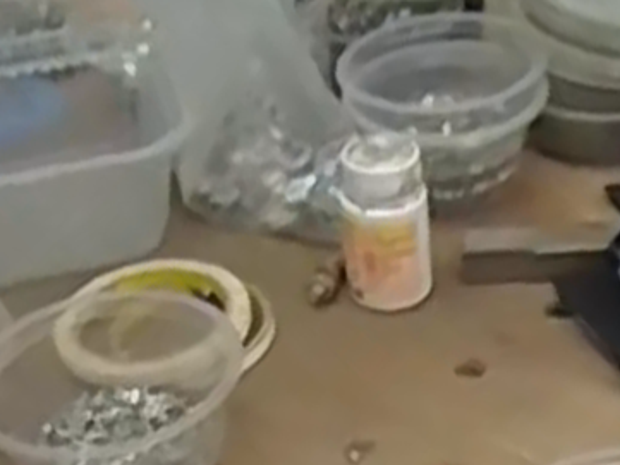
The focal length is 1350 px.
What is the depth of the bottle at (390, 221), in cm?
69.3
